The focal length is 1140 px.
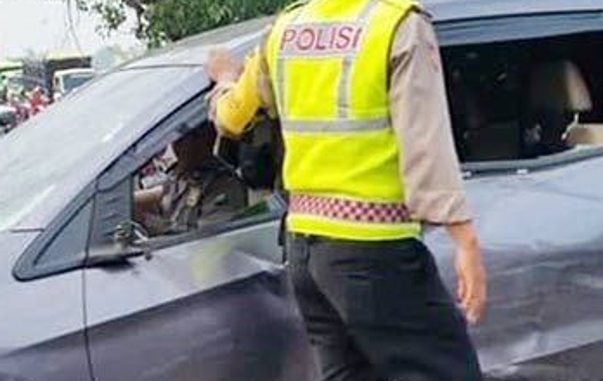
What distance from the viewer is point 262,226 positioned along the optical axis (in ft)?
11.6

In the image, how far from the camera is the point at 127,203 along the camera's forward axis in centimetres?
342

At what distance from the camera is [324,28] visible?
9.96 feet

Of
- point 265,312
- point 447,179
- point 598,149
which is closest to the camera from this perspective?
point 447,179

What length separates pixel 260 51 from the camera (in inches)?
128

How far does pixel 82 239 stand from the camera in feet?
10.9

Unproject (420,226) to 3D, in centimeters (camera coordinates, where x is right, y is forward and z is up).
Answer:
(31, 304, -9)

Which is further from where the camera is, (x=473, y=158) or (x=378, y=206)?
(x=473, y=158)

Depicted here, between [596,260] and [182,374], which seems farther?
[596,260]

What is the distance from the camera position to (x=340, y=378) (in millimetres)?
3239

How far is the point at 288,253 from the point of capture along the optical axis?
3255 millimetres

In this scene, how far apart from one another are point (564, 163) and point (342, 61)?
4.47ft

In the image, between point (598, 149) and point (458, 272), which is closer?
point (458, 272)

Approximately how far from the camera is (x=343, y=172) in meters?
3.03

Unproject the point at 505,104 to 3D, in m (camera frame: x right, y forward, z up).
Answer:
(0.80, 4.55, 0.33)

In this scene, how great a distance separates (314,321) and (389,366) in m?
0.28

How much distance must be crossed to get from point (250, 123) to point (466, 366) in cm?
94

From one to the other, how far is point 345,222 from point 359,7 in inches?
22.1

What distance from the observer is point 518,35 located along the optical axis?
4105 mm

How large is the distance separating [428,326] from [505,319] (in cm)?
83

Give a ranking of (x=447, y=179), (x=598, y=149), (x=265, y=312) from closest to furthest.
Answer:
(x=447, y=179)
(x=265, y=312)
(x=598, y=149)

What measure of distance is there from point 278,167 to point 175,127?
0.35m

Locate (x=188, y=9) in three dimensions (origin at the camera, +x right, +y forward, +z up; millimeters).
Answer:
(-1111, 11202, 1768)
